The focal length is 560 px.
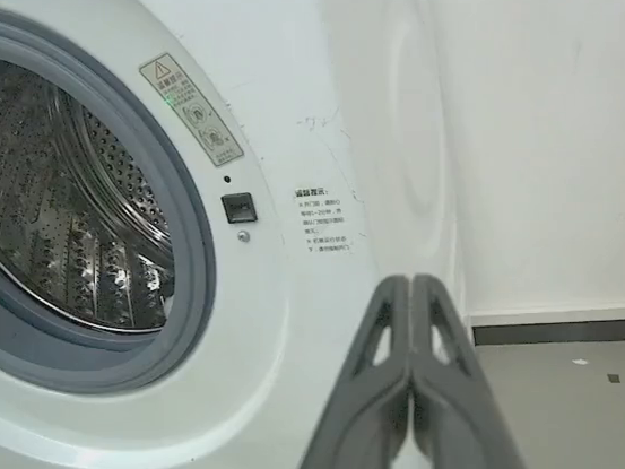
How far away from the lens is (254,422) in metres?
0.47

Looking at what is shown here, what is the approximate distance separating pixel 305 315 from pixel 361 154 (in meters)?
0.13

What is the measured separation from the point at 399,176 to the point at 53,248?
0.43 meters

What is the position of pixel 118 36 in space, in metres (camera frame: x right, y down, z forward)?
(-0.126, -0.130, 0.393)

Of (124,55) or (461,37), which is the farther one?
(461,37)

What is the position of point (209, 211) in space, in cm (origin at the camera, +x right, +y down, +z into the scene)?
(-7.5, -1.6, 42.9)

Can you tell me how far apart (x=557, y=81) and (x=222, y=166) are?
22.26 inches

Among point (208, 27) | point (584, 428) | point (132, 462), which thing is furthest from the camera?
point (584, 428)

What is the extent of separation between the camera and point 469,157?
842 mm

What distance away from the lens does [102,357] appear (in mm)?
581

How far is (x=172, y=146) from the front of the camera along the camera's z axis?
0.42m

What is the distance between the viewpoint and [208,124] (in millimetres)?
399

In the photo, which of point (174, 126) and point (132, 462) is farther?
point (132, 462)

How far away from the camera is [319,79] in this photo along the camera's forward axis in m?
0.34

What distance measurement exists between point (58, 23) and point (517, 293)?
2.488 ft

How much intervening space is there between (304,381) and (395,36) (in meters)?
0.32

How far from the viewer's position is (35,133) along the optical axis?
0.67 m

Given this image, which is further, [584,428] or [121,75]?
[584,428]

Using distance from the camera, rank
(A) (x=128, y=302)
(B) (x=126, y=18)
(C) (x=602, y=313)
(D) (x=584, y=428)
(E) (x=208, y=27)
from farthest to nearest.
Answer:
(C) (x=602, y=313), (D) (x=584, y=428), (A) (x=128, y=302), (B) (x=126, y=18), (E) (x=208, y=27)

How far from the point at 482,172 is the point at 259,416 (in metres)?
0.55

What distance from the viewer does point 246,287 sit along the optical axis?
0.45 meters

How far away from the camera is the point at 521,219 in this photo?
0.85 metres

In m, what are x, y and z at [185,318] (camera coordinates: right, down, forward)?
(-0.103, 0.069, 0.474)
